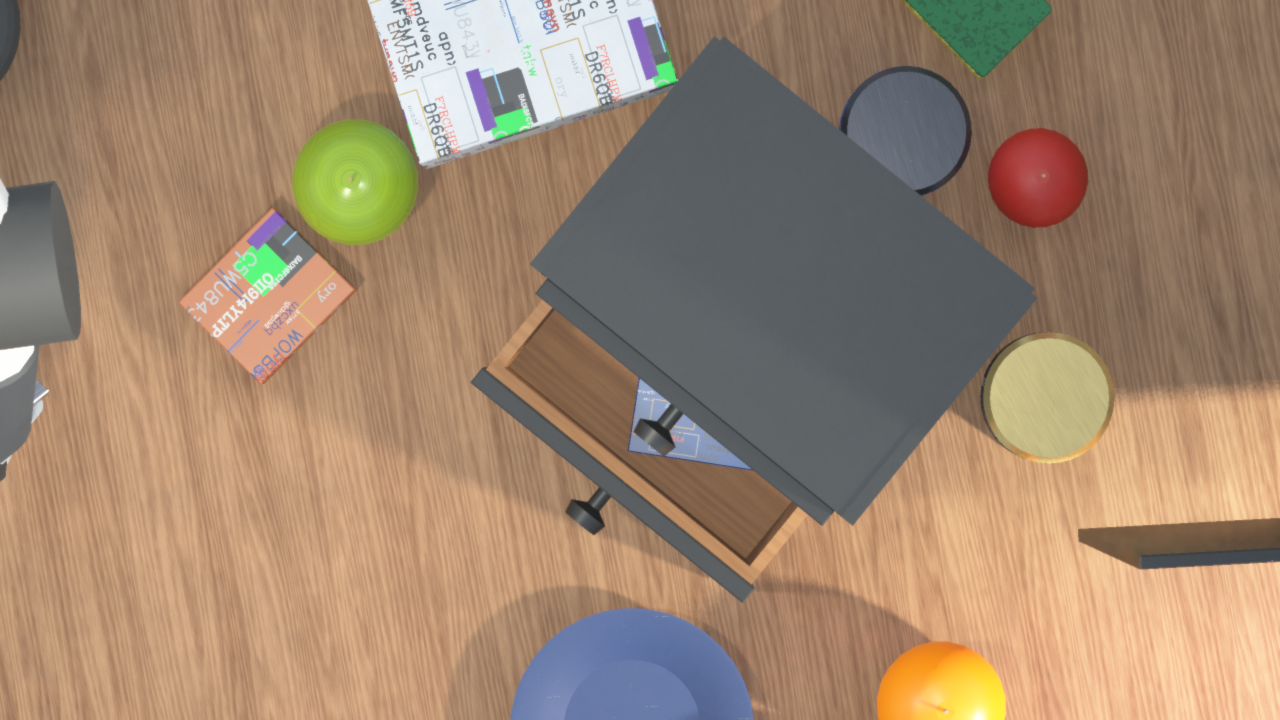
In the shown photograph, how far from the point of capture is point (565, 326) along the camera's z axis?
2842 millimetres

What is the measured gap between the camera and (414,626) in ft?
9.366

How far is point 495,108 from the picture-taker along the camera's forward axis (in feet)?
9.065

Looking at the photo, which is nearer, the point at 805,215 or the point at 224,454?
the point at 805,215

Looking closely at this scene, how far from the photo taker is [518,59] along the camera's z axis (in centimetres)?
276.3

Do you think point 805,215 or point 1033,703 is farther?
point 1033,703

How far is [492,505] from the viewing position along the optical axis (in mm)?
2854

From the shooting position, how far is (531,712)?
2.841 metres

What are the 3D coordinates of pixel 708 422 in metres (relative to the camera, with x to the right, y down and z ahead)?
(0.041, 0.037, 2.577)

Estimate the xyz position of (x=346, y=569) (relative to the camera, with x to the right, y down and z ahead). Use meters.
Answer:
(-0.192, 0.137, 2.855)

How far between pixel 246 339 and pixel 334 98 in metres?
0.169

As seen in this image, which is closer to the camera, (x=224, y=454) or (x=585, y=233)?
(x=585, y=233)

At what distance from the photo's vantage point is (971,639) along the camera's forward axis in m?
2.855

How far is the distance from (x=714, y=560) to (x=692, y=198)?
268 mm

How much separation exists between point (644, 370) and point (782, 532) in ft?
0.697

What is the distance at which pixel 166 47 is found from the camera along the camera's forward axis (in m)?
2.853

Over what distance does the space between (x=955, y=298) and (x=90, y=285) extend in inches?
24.30

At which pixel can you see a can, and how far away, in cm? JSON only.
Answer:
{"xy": [1047, 397], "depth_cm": 281.9}
